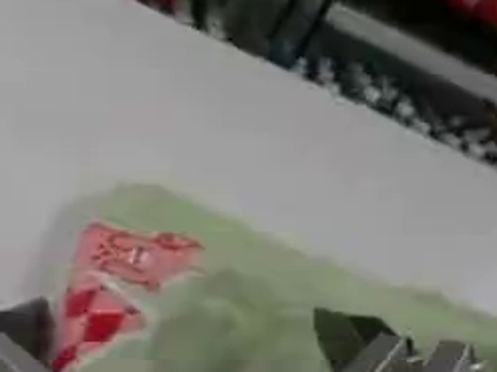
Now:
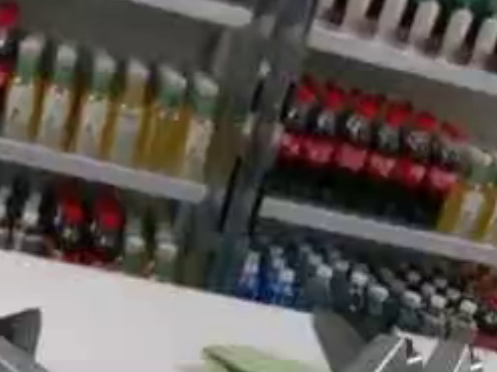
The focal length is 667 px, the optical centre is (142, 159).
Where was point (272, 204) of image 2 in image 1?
[340, 9]
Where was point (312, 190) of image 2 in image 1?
[388, 4]
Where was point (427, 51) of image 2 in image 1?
out of view
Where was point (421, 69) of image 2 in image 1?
out of view
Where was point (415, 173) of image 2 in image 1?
out of view
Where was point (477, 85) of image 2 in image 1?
out of view
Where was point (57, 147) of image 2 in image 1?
out of view
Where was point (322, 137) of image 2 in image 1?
out of view
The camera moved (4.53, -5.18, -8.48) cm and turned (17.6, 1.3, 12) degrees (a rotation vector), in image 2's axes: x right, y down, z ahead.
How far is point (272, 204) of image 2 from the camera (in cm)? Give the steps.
In image 1: (340, 9)
Lens distortion: small
With the camera's turn undone = (340, 9) rotated by (-17.6, -1.3, -12) degrees = (305, 180)
Parallax in x = 305 - 272 = 33 px
Pixels from centre = 305 - 142 = 163 px
Depth = (focal length * move right - pixels from centre * move ahead) / parallax = (667 * 4.53 - 163 * (-8.48)) / 33 = (3021.51 - (-1382.24)) / 33 = 4403.75 / 33 = 133.4 cm
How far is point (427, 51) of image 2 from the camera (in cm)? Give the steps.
In image 1: out of view, so can't triangulate
Depth ≈ 139.8 cm
